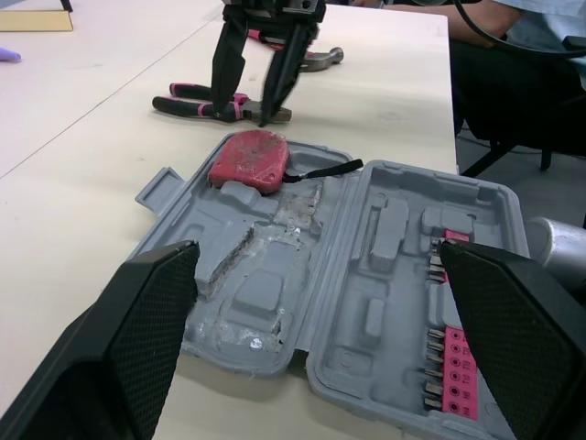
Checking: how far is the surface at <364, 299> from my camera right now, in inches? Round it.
approx. 9 in
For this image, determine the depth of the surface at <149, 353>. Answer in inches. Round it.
approx. 3 in
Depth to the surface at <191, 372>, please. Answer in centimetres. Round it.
approx. 20 cm
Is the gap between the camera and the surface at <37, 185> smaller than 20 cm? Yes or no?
no
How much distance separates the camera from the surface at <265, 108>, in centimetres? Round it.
approx. 25 cm
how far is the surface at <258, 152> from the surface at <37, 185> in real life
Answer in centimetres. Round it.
approx. 20 cm
